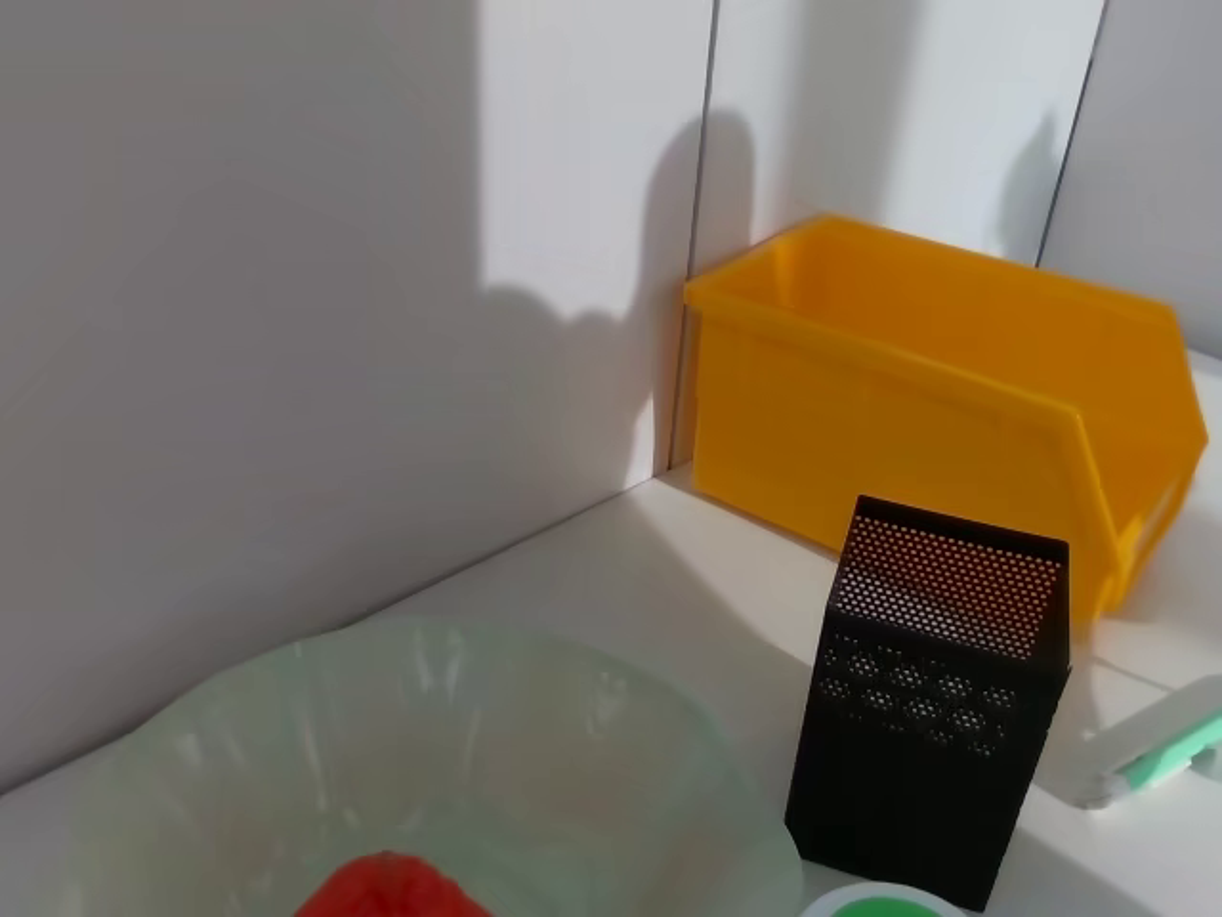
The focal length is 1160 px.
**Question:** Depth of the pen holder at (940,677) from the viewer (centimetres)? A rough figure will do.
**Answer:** 36 centimetres

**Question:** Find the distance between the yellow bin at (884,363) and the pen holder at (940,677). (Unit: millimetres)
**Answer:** 172 millimetres

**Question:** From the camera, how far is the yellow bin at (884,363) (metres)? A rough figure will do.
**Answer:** 0.49 metres

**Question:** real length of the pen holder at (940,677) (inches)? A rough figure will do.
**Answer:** 5 inches

